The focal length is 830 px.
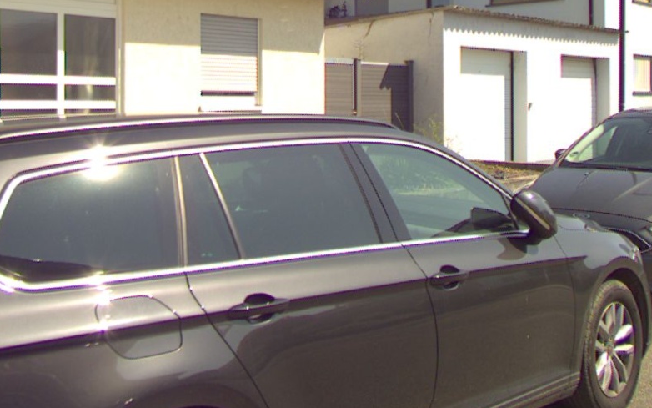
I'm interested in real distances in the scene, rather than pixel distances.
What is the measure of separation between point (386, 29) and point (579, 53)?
5802 mm

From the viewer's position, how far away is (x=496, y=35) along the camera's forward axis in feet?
50.7

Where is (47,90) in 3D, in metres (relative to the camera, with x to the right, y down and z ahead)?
(-3.18, -1.21, 9.06)

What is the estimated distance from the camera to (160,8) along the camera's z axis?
33.4ft

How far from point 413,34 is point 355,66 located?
171cm

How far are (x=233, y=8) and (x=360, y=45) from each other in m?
4.70

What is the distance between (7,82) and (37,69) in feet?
1.26

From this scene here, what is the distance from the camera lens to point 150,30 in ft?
33.1

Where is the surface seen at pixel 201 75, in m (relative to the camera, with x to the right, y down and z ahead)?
(-1.64, -1.62, 10.74)

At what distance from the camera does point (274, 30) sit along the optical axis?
11.8m

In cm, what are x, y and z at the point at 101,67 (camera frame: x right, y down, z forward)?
(-279, -161, 994)

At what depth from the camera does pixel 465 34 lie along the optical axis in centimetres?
1470

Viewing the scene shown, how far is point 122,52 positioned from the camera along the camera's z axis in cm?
983

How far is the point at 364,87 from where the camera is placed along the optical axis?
45.1 ft

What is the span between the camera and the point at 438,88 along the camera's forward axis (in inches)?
571

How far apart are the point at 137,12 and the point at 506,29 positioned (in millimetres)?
8101

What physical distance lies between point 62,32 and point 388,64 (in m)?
6.49

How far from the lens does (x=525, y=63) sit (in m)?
16.6
